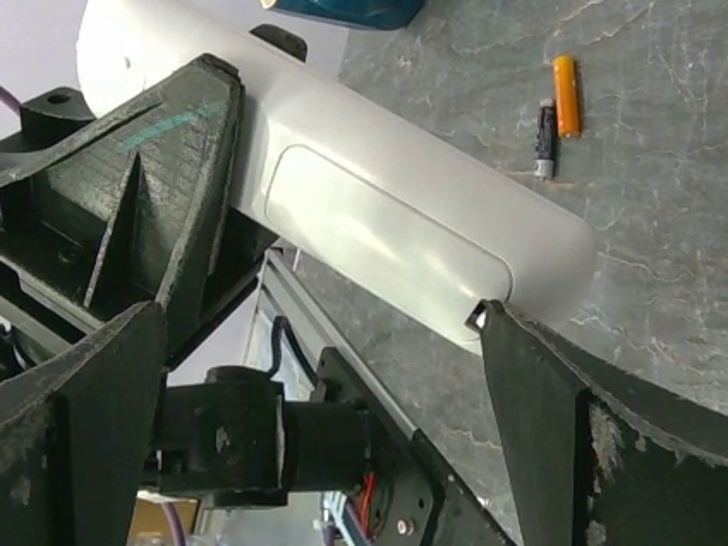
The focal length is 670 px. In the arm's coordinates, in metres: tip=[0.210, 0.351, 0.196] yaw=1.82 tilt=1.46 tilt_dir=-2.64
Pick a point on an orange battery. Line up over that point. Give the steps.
Orange battery: pixel (567, 105)
Going straight down, the gripper lands at: (438, 332)
Offset right in the picture ≈ -0.077 m (measured parallel to the ground, though from here the point appears right of the landing spot)
Offset up in the picture ≈ 0.153 m
Picture right, in the arm's axes = (cos(yaw), sin(yaw)) = (cos(1.82), sin(1.82)) = (-0.247, 0.969)
Picture up, in the arm's axes = (-sin(yaw), cos(yaw)) = (-0.969, -0.247)
Move = offset right × picture right + offset up × picture up = -0.077 × (-0.247, 0.969) + 0.153 × (-0.969, -0.247) = (-0.129, -0.112) m
Goal = tip + move = (0.210, 0.351) + (-0.129, -0.112) = (0.081, 0.239) m
Length of the move = √((-0.129)² + (-0.112)²) = 0.171 m
Already lined up (within 0.02 m)? 0.171 ≥ 0.02, so no
